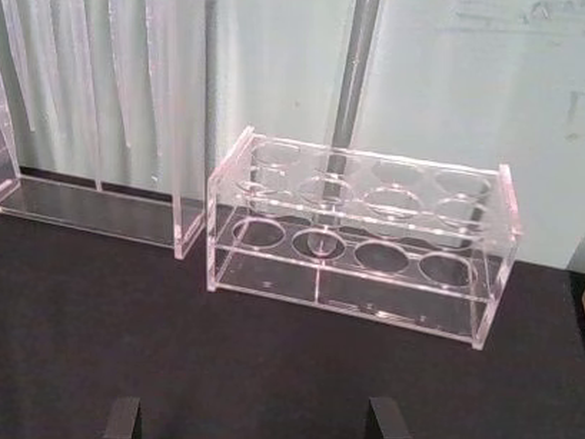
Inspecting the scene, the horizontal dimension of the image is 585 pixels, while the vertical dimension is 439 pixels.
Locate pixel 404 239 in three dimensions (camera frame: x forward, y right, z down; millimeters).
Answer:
(370, 70, 13)

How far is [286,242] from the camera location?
1.167 ft

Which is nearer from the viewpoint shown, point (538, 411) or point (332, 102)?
point (538, 411)

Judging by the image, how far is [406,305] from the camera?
32.4 cm

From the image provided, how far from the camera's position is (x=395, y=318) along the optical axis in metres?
0.316

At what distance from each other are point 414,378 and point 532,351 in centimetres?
7.1

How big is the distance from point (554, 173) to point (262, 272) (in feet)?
0.587

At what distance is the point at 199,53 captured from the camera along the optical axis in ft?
1.175

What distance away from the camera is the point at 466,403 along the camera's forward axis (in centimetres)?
27.4

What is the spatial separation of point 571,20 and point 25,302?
0.324m

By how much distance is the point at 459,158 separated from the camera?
0.353m

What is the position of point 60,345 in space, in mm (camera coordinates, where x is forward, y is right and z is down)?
(276, -119, 65)

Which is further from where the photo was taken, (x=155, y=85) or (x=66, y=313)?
(x=155, y=85)

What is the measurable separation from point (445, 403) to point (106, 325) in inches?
6.89

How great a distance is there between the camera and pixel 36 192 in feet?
1.281

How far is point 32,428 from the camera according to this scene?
23.3 centimetres

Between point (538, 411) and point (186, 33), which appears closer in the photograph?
point (538, 411)

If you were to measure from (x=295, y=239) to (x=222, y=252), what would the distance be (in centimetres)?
4.7

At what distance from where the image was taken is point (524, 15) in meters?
0.307

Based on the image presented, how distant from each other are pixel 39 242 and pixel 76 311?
7.6 centimetres

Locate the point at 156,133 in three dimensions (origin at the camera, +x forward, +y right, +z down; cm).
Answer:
(39.2, -9.6, -6.1)
